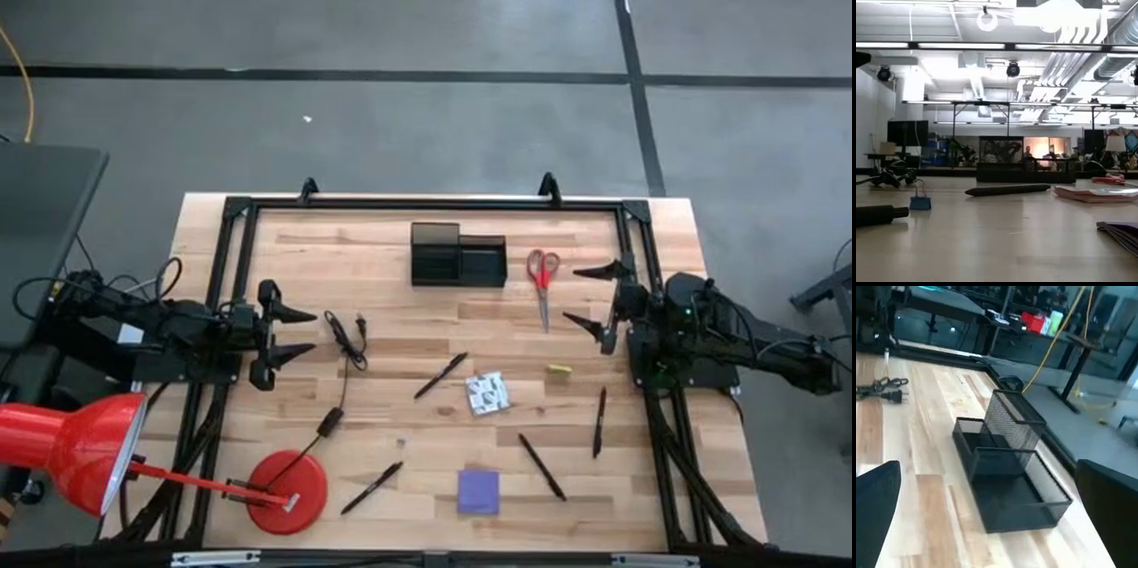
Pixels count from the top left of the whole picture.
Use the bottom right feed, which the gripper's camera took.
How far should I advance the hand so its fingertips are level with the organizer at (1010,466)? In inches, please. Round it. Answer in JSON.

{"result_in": 10}

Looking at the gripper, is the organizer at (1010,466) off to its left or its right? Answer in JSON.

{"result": "right"}

